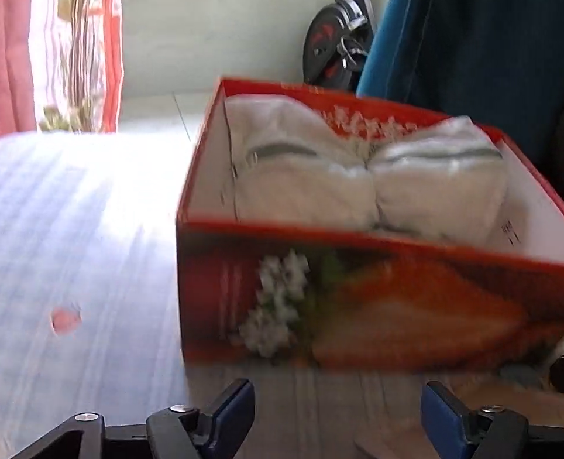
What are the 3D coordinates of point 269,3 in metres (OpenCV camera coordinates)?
(-0.089, -1.093, 1.920)

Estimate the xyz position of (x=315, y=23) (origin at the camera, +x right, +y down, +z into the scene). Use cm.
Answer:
(12.9, -95.3, 185.9)

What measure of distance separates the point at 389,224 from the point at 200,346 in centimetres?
20.5

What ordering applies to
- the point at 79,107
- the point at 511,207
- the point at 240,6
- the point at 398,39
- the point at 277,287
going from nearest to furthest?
the point at 277,287 → the point at 511,207 → the point at 398,39 → the point at 79,107 → the point at 240,6

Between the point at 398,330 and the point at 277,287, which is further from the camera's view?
the point at 398,330

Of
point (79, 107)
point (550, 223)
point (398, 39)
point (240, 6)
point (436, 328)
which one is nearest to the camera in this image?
point (436, 328)

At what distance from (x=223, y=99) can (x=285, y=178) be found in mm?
103

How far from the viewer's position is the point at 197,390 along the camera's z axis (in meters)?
0.286

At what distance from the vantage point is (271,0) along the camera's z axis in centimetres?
191.0

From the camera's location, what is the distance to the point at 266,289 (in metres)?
0.254

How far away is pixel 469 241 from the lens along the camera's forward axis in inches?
15.38

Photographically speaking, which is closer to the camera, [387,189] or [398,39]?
[387,189]

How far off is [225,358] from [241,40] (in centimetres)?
199.2

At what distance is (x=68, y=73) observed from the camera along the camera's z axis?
73.5 centimetres

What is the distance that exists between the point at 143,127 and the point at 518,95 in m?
1.521

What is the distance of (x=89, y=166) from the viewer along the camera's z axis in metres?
0.489

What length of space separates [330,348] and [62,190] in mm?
341

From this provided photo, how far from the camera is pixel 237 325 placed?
27.4 cm

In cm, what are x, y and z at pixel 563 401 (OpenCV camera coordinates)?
(22.2, 13.2, 27.4)

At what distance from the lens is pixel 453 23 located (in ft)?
1.628

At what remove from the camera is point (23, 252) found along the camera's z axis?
1.183ft

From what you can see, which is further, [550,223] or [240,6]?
[240,6]

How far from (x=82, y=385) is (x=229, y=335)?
0.114m
